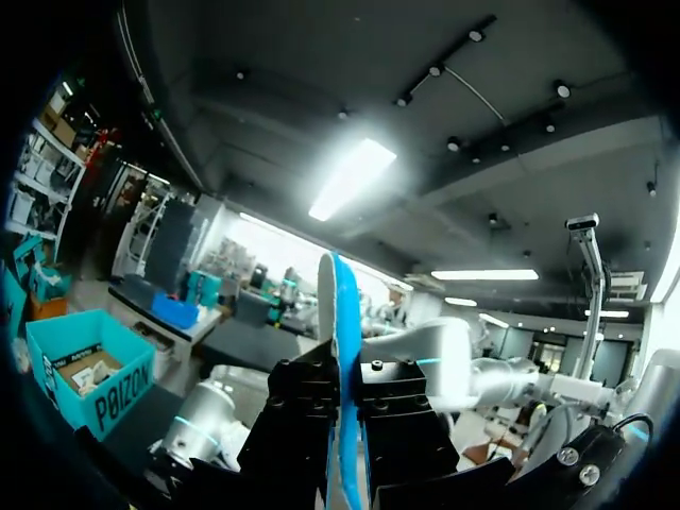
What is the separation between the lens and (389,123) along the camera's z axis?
209.3 cm

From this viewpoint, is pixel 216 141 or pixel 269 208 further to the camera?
pixel 269 208

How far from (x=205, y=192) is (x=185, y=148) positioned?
1840mm

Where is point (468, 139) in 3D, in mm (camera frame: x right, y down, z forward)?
(1246, -1242, 1810)

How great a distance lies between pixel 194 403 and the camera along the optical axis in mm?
301

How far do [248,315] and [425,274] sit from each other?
4105 mm

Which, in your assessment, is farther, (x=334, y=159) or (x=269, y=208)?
(x=269, y=208)

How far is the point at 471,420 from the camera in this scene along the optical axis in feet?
8.344

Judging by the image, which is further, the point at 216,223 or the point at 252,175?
the point at 216,223

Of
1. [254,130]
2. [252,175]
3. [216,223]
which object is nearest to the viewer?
[254,130]

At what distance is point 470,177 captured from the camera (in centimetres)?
188.6

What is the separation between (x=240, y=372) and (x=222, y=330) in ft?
1.764

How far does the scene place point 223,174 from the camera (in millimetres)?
4572

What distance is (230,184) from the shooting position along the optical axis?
471.9cm

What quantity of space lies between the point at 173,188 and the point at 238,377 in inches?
211.24

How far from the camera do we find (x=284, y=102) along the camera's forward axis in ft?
7.309

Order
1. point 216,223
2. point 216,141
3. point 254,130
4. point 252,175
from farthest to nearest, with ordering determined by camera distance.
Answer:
point 216,223
point 252,175
point 216,141
point 254,130

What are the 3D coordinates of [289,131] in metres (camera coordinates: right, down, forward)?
(-0.761, -1.745, 2.593)

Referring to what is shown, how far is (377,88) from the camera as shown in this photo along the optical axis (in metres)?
1.708

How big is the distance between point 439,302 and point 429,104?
4828mm

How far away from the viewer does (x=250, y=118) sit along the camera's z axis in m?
2.449

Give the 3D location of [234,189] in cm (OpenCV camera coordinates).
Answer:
(-269.0, -171.9, 474.0)

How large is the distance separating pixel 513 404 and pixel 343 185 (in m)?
2.512
